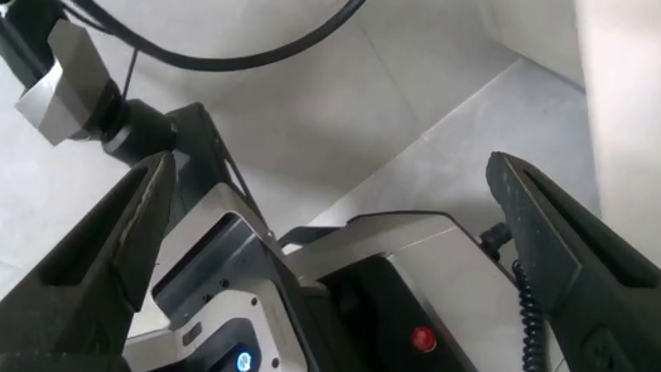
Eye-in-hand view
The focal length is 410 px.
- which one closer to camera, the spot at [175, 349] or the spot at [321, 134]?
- The spot at [175, 349].
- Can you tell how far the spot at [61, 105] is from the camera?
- 43.1 cm.
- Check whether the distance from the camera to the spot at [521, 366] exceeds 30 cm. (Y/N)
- Y.
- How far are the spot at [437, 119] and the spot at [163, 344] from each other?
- 74.4 cm.
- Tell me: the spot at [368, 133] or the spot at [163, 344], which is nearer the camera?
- The spot at [163, 344].
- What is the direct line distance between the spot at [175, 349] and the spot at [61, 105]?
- 29.0 cm.
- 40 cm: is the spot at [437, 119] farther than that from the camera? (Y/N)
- Y.
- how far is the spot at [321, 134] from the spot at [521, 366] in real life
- 55.0 cm.
